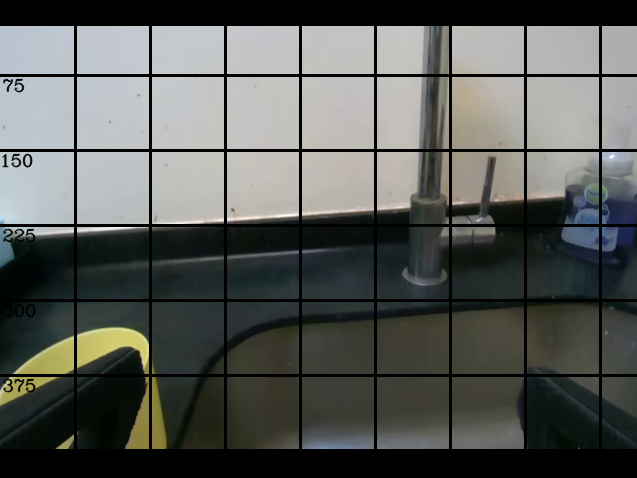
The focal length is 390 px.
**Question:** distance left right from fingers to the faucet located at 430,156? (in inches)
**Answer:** 3.6 inches to the right

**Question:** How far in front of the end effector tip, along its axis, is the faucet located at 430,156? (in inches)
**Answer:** 12.2 inches

